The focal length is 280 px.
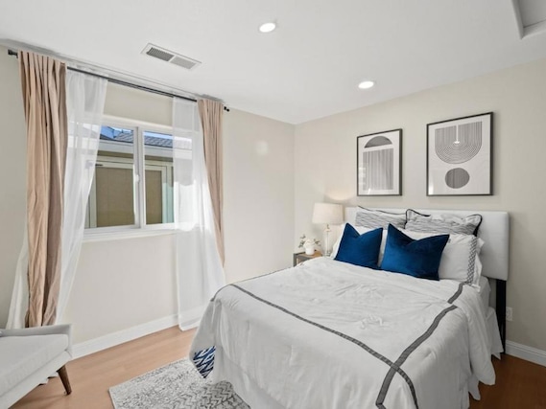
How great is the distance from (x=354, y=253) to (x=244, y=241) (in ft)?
5.11

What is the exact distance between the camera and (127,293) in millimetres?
2741

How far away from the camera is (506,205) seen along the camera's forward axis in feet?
7.63

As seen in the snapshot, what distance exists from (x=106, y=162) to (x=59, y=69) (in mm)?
836

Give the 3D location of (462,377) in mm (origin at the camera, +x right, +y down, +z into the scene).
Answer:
(1013, 924, 1425)

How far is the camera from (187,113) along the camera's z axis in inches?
119

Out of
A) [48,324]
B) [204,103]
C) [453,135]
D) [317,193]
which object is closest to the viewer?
[48,324]

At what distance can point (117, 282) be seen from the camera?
2683 millimetres

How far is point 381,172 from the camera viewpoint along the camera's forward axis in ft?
10.4

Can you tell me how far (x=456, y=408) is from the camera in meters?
1.28

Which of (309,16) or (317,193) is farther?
(317,193)

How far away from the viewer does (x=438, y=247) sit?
216cm

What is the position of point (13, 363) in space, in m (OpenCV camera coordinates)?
(-1.45, 0.90, 1.61)

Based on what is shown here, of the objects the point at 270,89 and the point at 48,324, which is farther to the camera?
the point at 270,89

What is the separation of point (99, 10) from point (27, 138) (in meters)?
1.13

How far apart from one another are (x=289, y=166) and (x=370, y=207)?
4.63 feet

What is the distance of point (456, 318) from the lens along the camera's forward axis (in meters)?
1.49

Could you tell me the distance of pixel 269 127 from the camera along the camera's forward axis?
152 inches

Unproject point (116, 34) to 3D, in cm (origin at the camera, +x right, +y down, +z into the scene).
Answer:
(-108, -118, 195)

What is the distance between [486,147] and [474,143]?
106 mm

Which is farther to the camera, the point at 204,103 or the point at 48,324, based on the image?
the point at 204,103

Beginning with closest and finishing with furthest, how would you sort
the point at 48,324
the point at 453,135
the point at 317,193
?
the point at 48,324 → the point at 453,135 → the point at 317,193

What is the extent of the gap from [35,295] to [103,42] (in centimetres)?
194
